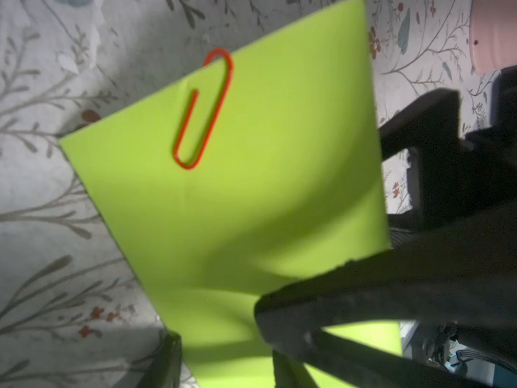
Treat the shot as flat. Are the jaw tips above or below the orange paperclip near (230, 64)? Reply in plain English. The jaw tips appear below the orange paperclip near (230, 64) in the shot.
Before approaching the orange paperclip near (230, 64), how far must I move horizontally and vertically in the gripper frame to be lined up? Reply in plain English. Aligning the claw with the orange paperclip near (230, 64) in the gripper frame takes 0.1 cm to the right and 9.2 cm up.
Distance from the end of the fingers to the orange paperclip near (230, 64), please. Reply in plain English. Measured from the fingertips, the orange paperclip near (230, 64) is 9.3 cm away.
